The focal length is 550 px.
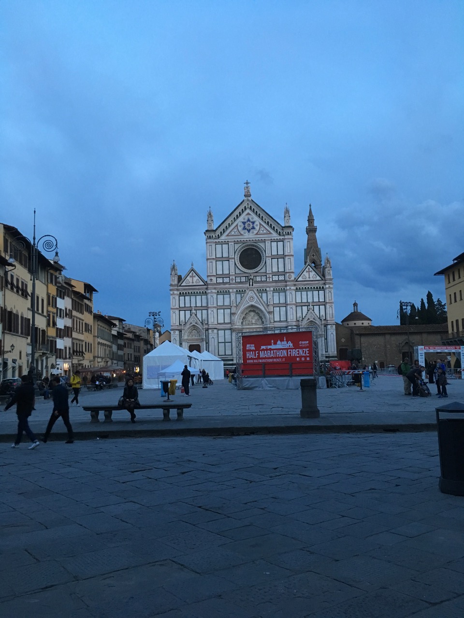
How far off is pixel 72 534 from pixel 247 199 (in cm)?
6887

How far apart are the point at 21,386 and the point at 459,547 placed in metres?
8.49

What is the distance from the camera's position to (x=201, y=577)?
372 cm

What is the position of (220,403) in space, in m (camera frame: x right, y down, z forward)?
(-0.42, 3.50, 20.30)

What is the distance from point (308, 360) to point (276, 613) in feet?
89.4

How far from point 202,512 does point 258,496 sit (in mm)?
812

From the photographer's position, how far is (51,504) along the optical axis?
232 inches

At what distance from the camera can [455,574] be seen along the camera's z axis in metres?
3.66

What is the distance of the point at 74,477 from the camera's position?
7285 mm

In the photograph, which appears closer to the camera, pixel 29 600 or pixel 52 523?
pixel 29 600

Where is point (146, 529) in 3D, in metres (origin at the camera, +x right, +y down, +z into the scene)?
(-0.76, 1.97, 4.88)

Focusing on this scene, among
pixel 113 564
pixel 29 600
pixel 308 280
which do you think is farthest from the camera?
pixel 308 280

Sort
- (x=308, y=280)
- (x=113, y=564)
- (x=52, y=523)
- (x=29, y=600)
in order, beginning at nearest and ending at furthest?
(x=29, y=600) → (x=113, y=564) → (x=52, y=523) → (x=308, y=280)

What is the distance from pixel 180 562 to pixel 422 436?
795 centimetres

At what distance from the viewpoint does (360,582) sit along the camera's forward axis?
3590mm

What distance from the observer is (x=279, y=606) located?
3.26 meters

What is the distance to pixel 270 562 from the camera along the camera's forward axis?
3992mm

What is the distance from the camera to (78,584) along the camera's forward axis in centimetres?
366

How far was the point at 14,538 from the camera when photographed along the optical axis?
15.5 feet

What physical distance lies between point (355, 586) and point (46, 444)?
904 cm

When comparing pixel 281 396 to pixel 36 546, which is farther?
pixel 281 396

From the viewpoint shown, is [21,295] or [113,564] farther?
[21,295]

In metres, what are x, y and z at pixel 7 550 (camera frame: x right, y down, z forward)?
(-1.81, 1.94, 4.39)
